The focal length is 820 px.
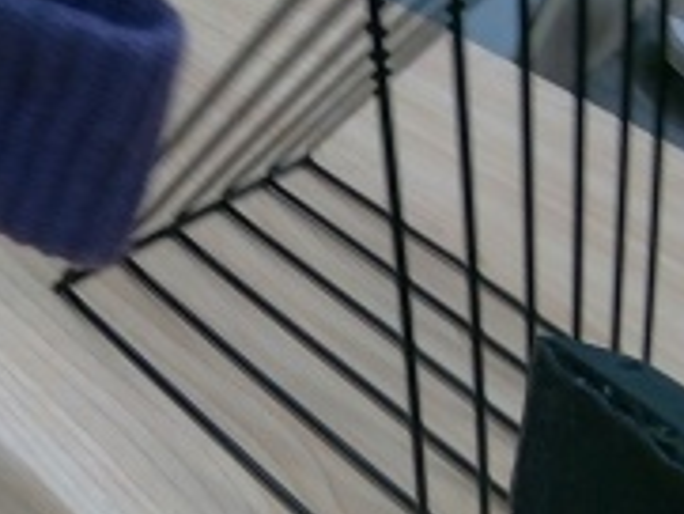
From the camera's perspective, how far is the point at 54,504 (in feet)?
0.84

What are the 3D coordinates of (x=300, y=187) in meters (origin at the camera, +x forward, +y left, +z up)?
(0.419, 0.022, 0.034)

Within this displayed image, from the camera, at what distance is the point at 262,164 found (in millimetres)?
423

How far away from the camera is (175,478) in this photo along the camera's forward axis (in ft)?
0.91

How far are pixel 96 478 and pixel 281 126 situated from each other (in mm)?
237

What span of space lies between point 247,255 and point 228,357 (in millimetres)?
63

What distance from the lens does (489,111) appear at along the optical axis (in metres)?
0.52

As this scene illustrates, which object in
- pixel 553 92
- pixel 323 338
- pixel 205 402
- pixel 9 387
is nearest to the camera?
pixel 9 387

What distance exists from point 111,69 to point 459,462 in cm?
21.0

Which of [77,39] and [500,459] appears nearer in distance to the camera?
[77,39]

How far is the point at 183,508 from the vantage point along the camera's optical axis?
269mm

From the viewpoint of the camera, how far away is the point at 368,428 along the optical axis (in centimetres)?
31.6

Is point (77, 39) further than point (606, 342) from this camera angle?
No

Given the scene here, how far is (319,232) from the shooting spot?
0.40m

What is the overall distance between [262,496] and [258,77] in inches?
11.06

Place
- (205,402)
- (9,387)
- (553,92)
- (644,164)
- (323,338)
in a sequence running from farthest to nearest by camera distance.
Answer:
1. (553,92)
2. (644,164)
3. (323,338)
4. (205,402)
5. (9,387)

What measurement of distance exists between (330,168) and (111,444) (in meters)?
0.21

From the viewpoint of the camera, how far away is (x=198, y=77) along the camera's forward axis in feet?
1.56

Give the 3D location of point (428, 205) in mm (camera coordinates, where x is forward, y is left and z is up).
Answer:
(433, -41, 25)

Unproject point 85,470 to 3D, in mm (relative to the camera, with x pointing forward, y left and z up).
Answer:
(268, 88, -74)

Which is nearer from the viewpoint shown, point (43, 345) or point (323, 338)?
point (43, 345)

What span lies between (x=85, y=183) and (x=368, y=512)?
0.17 meters

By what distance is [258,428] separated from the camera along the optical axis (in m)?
0.30
